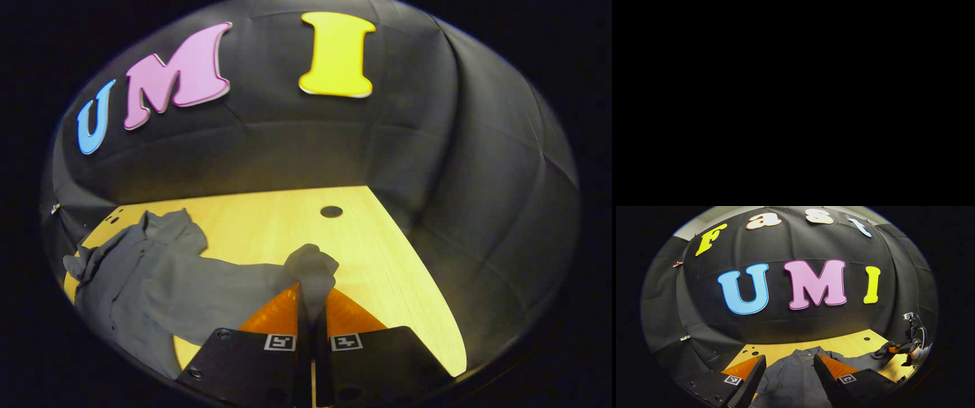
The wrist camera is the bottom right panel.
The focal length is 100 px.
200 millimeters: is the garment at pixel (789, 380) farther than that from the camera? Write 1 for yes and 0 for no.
1
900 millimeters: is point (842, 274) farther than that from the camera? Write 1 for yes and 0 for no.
0
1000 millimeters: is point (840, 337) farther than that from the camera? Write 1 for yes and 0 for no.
0
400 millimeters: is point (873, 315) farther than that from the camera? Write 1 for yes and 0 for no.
1
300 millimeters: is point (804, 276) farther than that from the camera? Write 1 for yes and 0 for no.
1
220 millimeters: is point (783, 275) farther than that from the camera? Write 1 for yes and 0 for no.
1
